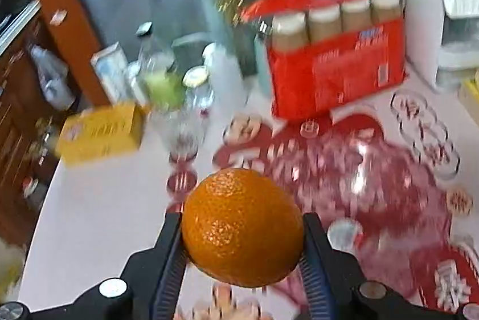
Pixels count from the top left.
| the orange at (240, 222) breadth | 3.7 cm. |
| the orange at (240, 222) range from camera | 9.6 cm. |
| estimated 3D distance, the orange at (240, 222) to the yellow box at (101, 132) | 64.1 cm. |
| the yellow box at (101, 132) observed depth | 67.5 cm. |
